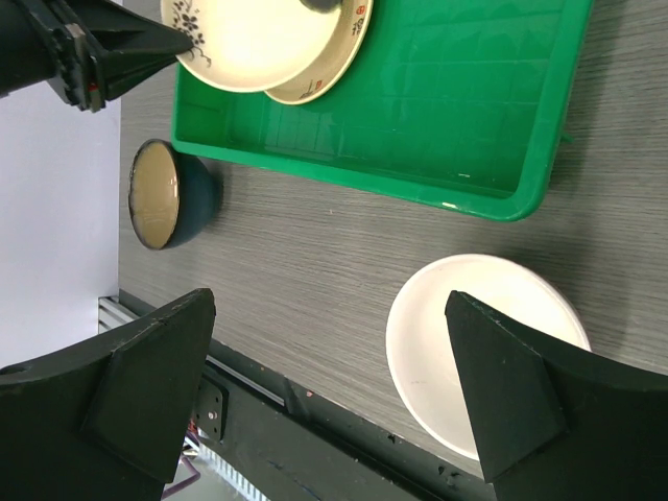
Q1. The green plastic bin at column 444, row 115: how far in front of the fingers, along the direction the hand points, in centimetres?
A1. 17.8 cm

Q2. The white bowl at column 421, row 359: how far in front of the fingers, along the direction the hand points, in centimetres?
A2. 3.3 cm

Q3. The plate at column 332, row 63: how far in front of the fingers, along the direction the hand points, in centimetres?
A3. 25.2 cm

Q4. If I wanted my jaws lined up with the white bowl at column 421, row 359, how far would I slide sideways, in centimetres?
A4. right 5.8 cm

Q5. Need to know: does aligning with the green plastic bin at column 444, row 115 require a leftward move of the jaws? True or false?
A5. false

